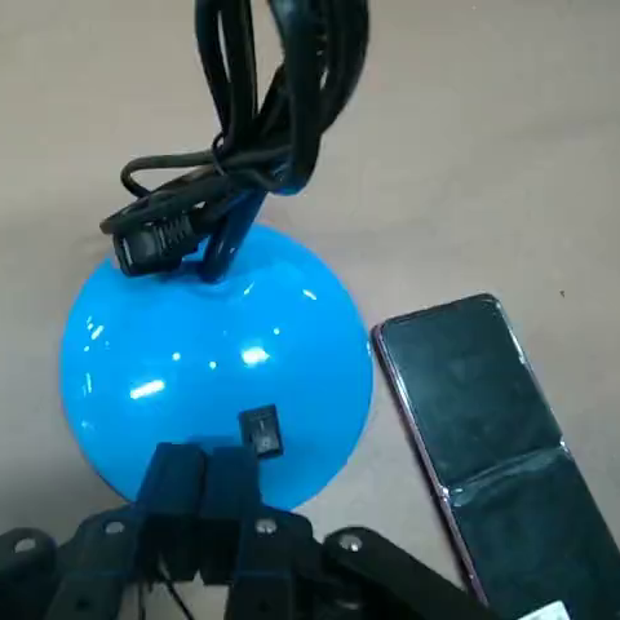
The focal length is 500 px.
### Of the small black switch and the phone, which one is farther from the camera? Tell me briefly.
The phone is the farther one.

